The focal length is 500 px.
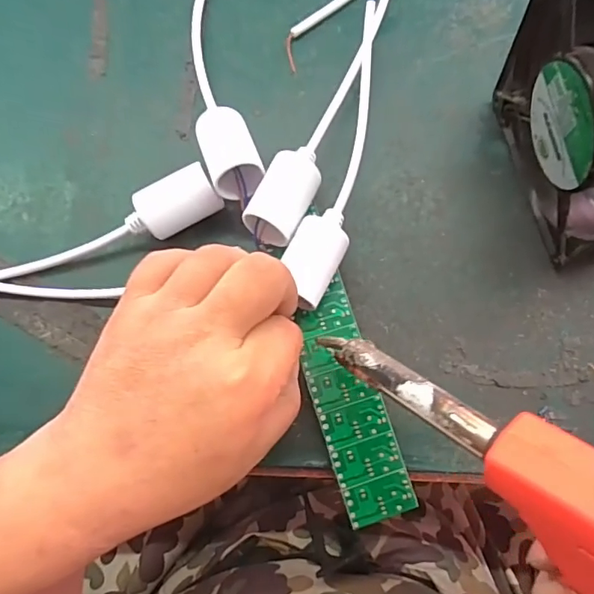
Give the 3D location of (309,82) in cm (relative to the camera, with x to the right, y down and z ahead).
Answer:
(1.1, -13.3, 33.1)

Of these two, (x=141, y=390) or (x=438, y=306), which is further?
(x=438, y=306)

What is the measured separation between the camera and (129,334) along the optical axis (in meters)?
0.209

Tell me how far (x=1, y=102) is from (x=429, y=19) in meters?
0.276

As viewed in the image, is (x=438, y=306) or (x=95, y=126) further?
(x=95, y=126)

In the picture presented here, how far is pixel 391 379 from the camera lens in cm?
20.8

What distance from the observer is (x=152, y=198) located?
289 millimetres

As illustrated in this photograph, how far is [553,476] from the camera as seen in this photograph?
0.153 meters

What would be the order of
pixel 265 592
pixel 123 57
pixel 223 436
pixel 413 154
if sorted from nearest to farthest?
pixel 223 436
pixel 265 592
pixel 413 154
pixel 123 57

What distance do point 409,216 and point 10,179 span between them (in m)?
0.243

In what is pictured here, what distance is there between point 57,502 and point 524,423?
178 mm

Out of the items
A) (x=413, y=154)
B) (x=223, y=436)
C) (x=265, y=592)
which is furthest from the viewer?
(x=413, y=154)

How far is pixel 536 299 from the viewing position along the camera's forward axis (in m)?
0.281

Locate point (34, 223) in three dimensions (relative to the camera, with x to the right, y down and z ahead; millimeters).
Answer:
(-152, -40, 319)

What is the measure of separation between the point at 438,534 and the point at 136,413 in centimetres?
27.5

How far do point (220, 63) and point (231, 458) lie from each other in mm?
249

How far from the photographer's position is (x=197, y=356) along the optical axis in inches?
7.67

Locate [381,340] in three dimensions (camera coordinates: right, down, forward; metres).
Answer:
(0.051, 0.026, 0.282)

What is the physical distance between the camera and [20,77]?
13.67 inches

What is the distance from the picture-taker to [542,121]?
10.18 inches

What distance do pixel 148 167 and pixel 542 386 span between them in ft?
0.886

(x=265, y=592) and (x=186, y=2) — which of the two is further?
(x=186, y=2)

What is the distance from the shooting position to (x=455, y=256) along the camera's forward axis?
0.963ft
